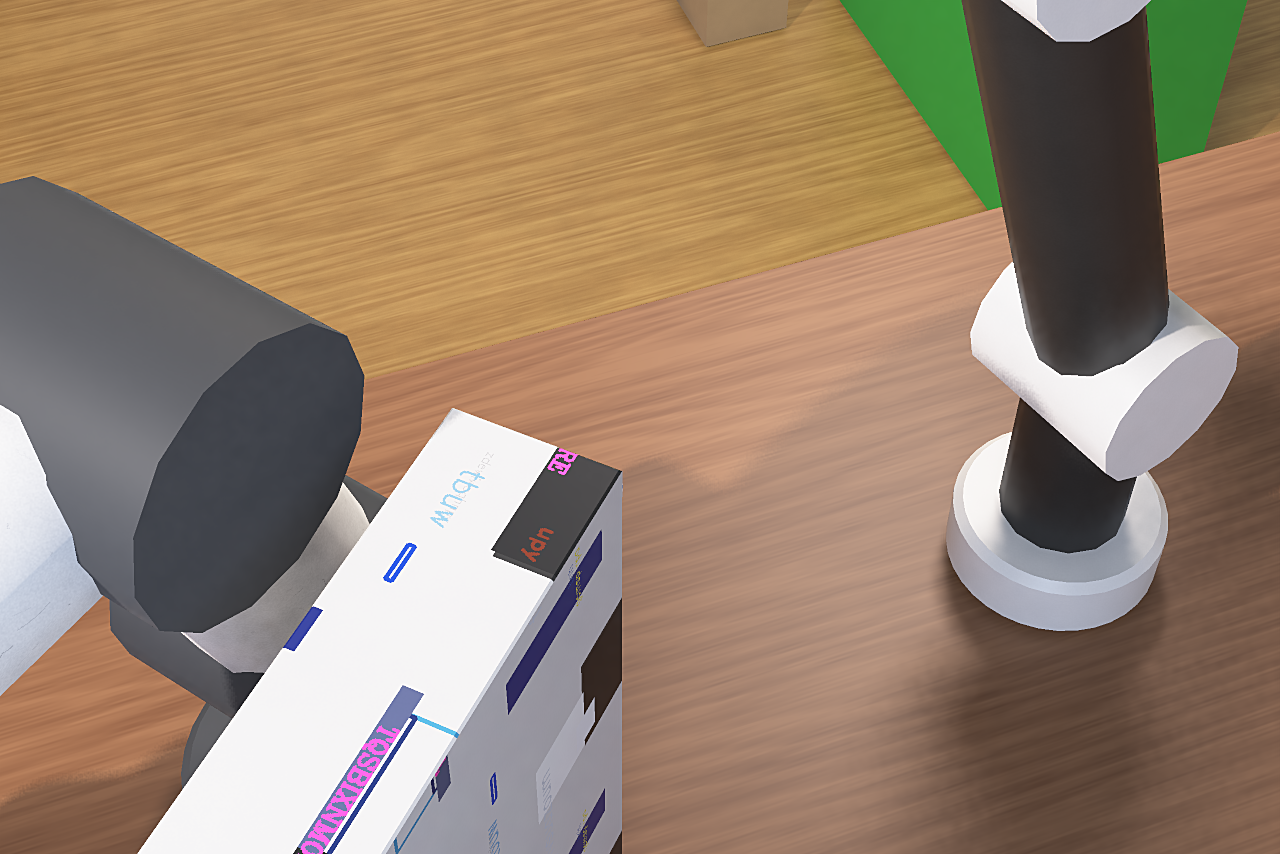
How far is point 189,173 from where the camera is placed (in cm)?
203.9

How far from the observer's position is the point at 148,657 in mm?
744

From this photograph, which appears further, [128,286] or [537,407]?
[537,407]

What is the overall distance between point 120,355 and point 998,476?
1.607ft

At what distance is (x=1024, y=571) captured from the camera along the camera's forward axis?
2.929ft

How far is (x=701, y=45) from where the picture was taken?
2.173 m

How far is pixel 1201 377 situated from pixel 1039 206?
15.0cm

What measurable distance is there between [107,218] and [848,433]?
0.479 metres

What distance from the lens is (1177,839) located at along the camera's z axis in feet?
2.781

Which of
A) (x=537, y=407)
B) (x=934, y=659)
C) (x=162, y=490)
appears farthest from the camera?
(x=537, y=407)

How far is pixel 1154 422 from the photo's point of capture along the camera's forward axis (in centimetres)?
81.7

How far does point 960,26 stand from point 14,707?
131.4cm

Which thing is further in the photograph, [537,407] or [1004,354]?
[537,407]

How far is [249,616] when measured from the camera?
2.160 feet

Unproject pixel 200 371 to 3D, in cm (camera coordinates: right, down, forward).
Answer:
(-11.6, -1.5, 53.8)

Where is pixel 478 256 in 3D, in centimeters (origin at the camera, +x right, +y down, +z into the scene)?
(-15.5, -16.4, 196.6)

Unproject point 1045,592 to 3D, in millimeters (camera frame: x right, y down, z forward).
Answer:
(177, 72, 891)

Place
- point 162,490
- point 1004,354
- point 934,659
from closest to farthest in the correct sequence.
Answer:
point 162,490 < point 1004,354 < point 934,659

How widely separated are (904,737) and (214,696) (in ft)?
1.008

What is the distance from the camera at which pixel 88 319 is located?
55.0cm

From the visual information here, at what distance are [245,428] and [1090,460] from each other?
0.416m

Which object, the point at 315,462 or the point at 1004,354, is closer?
the point at 315,462

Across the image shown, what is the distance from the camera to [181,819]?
1.680 ft
